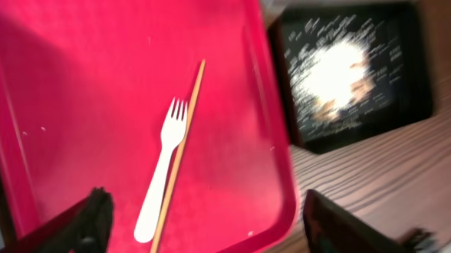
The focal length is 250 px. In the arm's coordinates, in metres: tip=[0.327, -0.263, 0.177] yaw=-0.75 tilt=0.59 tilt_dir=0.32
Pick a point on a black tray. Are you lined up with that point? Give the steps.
Black tray: pixel (397, 104)
Going straight down, the gripper lands at: (153, 155)
Error right in the picture ≈ 0.392 m
Error up in the picture ≈ 0.072 m
Picture right, in the arm's axes = (cos(yaw), sin(yaw)) = (cos(-0.75), sin(-0.75)) = (0.732, -0.682)
Picture up, in the arm's axes = (-sin(yaw), cos(yaw)) = (0.682, 0.732)
Move = error right × picture right + error up × picture up = 0.392 × (0.732, -0.682) + 0.072 × (0.682, 0.732) = (0.336, -0.215) m
Goal = tip + move = (0.327, -0.263) + (0.336, -0.215) = (0.663, -0.478) m
Length of the move = √(0.336² + (-0.215)²) = 0.399 m
Lined up (within 0.02 m)? 0.399 ≥ 0.02, so no
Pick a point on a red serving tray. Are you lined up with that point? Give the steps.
Red serving tray: pixel (89, 46)
Going straight down, the gripper lands at: (153, 155)
Error right in the picture ≈ -0.068 m
Error up in the picture ≈ 0.113 m
Picture right, in the arm's axes = (cos(yaw), sin(yaw)) = (cos(-0.75), sin(-0.75)) = (0.732, -0.682)
Picture up, in the arm's axes = (-sin(yaw), cos(yaw)) = (0.682, 0.732)
Move = error right × picture right + error up × picture up = -0.068 × (0.732, -0.682) + 0.113 × (0.682, 0.732) = (0.027, 0.129) m
Goal = tip + move = (0.327, -0.263) + (0.027, 0.129) = (0.354, -0.134) m
Length of the move = √(0.027² + 0.129²) = 0.132 m
Lined up (within 0.02 m)? 0.132 ≥ 0.02, so no
